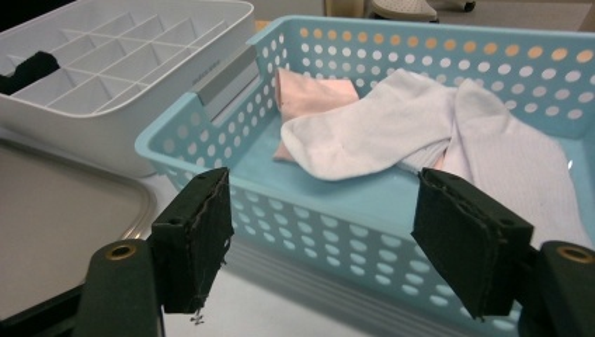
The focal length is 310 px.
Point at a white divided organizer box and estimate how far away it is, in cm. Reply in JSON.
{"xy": [105, 84], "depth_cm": 32.9}
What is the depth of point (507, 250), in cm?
6.4
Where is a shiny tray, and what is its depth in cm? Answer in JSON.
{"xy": [70, 204], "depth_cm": 27.2}
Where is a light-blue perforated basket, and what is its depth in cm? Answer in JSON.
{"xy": [337, 232], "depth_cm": 15.3}
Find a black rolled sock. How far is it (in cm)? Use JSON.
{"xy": [28, 69], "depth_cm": 32.9}
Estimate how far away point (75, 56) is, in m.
0.41
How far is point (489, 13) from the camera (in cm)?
174.0
